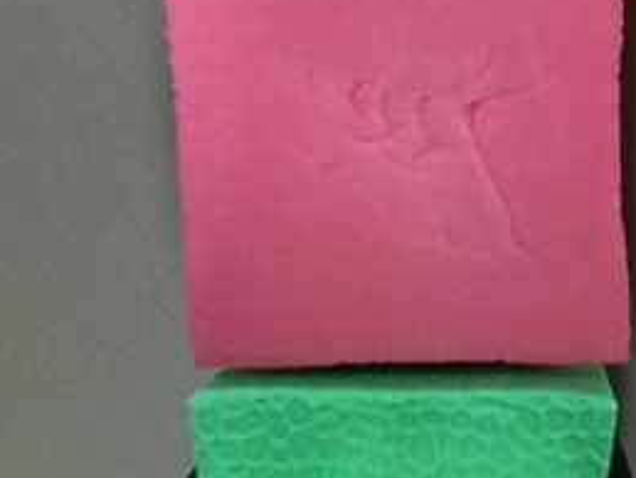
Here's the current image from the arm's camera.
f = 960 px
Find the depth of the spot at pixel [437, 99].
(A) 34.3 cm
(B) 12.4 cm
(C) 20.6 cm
B
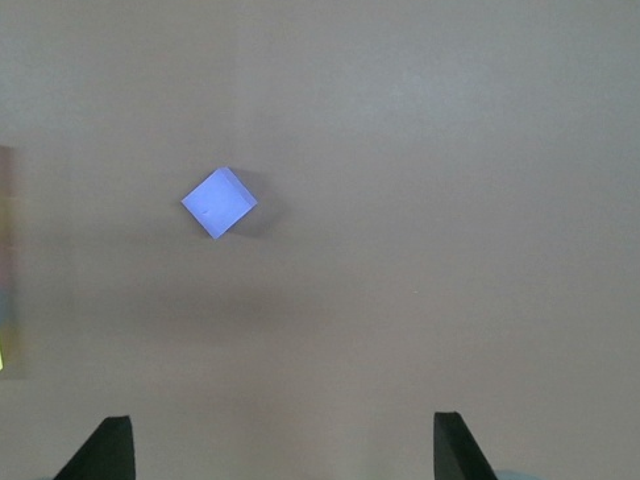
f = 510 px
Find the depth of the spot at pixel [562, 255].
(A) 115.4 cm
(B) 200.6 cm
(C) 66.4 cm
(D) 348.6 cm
C
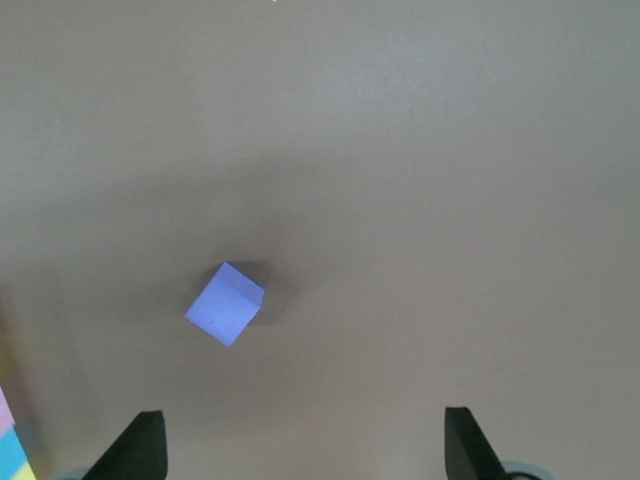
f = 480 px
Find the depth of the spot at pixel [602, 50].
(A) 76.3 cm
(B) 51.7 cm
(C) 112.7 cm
B
